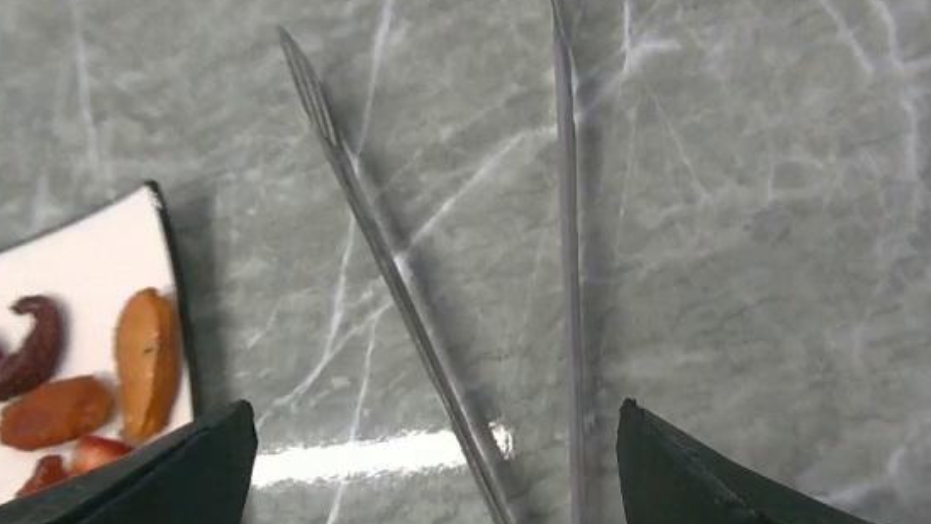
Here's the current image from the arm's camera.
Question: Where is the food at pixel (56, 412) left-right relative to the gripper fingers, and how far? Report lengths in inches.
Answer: 7.2 in left to line up with the food at pixel (56, 412).

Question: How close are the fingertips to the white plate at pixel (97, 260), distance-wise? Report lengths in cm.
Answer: Estimated at 25.1 cm.

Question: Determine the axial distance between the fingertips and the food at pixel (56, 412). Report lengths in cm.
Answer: About 8.8 cm.

